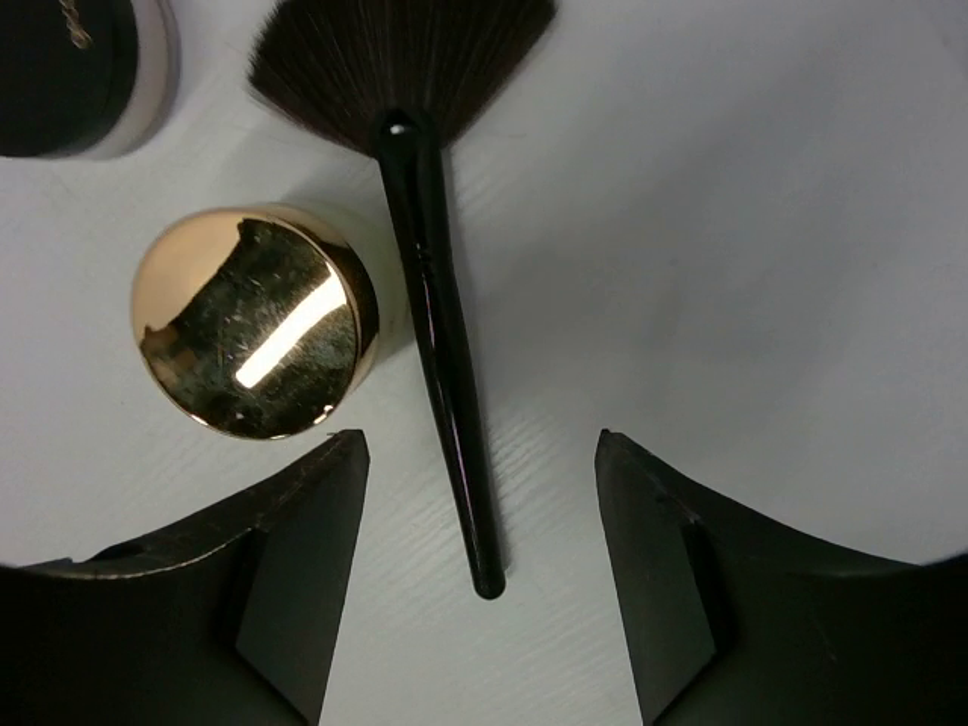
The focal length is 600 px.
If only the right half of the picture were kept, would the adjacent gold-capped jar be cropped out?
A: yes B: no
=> A
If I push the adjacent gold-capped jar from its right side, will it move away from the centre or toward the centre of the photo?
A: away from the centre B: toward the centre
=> A
